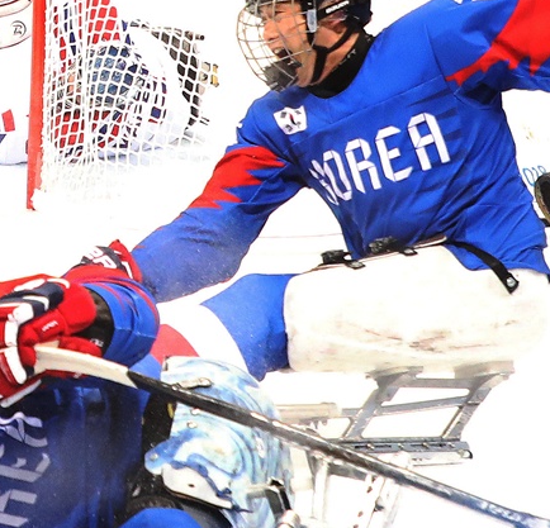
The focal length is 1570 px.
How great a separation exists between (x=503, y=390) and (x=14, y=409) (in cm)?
148

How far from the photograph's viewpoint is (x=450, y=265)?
2749mm

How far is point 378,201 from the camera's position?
2846mm

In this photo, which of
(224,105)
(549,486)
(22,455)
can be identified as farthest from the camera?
(224,105)

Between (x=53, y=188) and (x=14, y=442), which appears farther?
(x=53, y=188)

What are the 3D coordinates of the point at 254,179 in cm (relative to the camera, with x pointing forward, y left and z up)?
(288, 4, 15)

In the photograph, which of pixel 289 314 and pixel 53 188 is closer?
pixel 289 314

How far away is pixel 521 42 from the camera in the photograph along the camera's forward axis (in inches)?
107

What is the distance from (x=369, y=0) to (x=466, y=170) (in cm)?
34

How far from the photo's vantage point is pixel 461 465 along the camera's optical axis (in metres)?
2.72

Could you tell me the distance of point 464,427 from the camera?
2.82 meters

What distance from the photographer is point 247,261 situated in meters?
4.20

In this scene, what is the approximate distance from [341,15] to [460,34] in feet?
0.68

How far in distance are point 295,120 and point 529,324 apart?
0.55 metres

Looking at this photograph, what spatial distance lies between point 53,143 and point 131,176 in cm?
29

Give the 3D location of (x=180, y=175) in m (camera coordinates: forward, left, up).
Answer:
(4.61, 0.28, 0.26)

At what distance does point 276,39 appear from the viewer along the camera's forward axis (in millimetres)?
2724

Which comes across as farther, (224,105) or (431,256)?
(224,105)

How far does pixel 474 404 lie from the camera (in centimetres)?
284

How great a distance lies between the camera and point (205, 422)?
1880 millimetres

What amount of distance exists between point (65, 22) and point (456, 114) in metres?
2.18

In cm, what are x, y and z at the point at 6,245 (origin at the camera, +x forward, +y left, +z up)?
(426, 73, 5)

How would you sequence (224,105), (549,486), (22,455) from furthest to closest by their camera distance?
(224,105)
(549,486)
(22,455)
